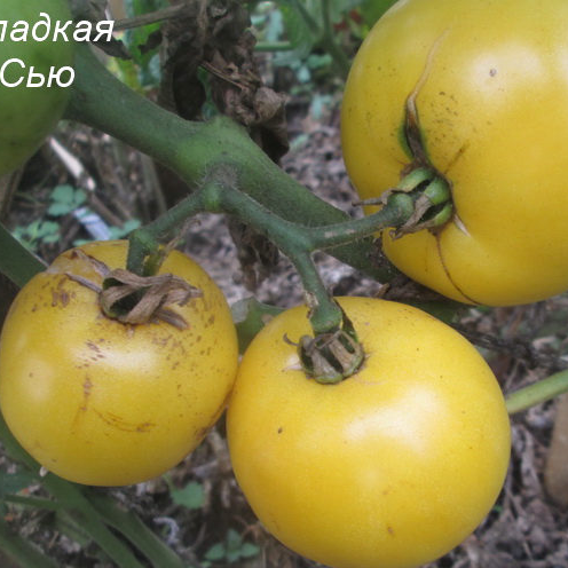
Q1. Check if pixel (1,45) is closer to camera than the dried brown sepal at (137,294).
A. No B. Yes
A1. B.

Q2. What distance is the green tomato stem attachment at (423,200) from the camera at?
A. 252 mm B. 120 mm
A2. A.

Q3. Checking: how far is the ripe yellow tomato fruit at (369,440) from my camera right now?
A. 53 mm B. 114 mm C. 244 mm D. 25 mm
A3. C.

